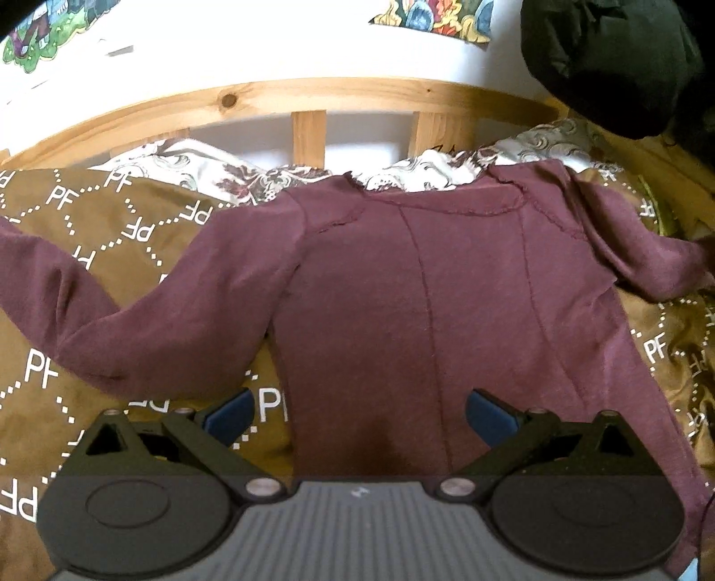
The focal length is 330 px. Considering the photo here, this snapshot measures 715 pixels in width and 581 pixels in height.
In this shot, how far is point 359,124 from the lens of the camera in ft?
1.458

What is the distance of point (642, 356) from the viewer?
0.254m

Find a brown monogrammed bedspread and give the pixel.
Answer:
(90,214)

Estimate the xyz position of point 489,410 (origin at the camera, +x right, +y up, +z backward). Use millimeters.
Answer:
(48, -37, -114)

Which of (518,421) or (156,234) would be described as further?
(156,234)

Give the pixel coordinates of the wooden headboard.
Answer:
[277, 96]

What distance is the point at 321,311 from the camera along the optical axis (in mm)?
263

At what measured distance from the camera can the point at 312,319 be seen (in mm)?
258

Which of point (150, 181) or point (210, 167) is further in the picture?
point (210, 167)

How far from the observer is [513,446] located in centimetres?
7.4

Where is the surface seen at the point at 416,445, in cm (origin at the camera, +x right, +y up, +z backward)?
(3.6, -8.9, -20.5)

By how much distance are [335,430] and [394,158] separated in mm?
448

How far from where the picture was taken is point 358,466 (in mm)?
192

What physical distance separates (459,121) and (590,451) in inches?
20.84

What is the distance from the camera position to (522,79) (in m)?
0.486

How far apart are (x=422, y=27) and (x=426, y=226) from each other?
38.6 centimetres

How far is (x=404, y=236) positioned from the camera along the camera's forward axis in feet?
1.000

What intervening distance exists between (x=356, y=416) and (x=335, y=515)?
0.167 m

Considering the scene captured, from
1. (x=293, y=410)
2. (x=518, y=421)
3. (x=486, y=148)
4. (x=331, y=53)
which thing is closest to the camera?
(x=518, y=421)
